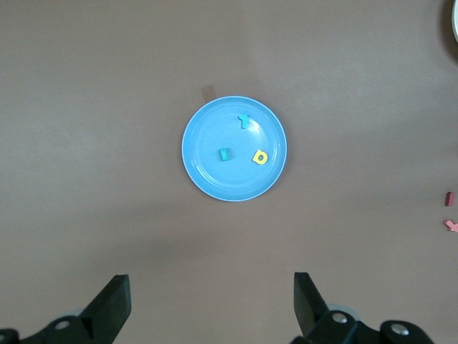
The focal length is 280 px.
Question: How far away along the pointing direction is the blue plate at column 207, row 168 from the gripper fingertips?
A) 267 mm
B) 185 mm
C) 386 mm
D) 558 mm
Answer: C

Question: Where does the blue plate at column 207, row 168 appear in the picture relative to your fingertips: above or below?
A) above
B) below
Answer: A

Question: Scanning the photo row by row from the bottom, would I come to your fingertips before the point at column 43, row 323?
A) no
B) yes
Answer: A

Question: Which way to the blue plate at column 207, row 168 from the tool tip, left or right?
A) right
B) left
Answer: B

